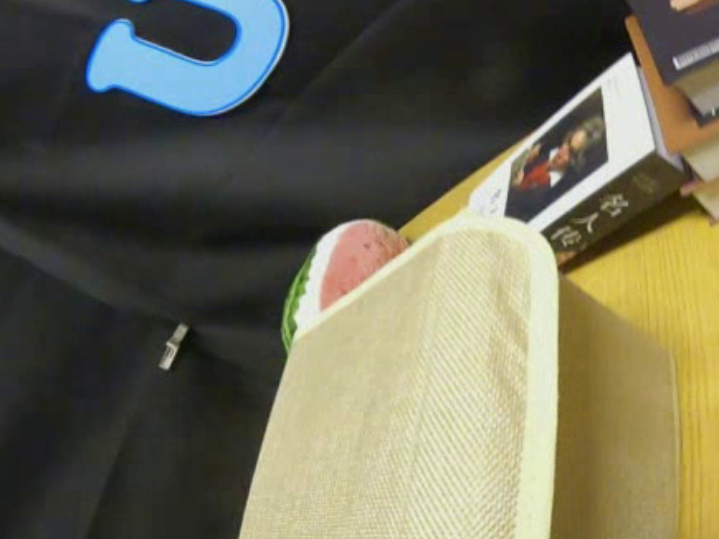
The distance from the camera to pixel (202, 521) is 1.005 m.
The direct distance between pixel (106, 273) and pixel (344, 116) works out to 0.684 m.
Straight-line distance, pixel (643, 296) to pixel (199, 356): 1.061 m.
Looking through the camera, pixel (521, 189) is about 0.473 m away.
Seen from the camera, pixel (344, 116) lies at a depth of 0.819 m.
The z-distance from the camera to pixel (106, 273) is 1.148 m.
